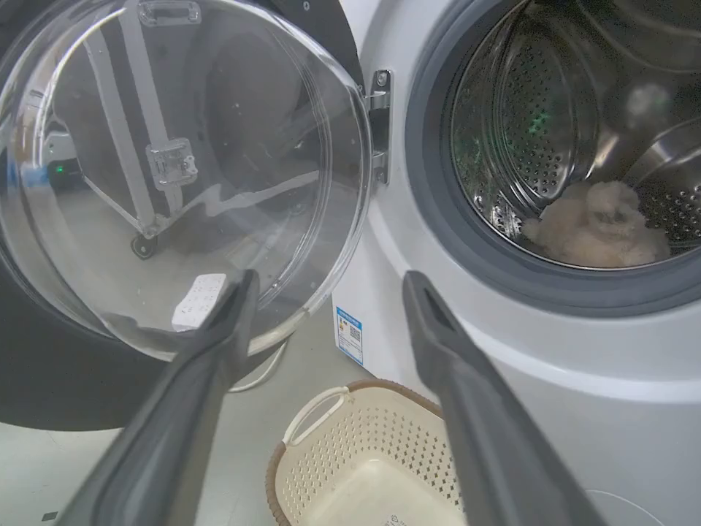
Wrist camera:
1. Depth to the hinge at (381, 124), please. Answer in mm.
474 millimeters
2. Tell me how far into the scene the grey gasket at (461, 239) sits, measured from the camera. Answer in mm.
457 millimeters
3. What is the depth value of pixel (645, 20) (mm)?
526 millimeters
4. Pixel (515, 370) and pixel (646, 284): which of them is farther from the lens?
Pixel (515, 370)
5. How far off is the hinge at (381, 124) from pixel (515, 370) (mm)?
347 millimeters
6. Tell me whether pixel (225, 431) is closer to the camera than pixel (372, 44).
No
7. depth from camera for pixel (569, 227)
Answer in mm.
524 millimeters
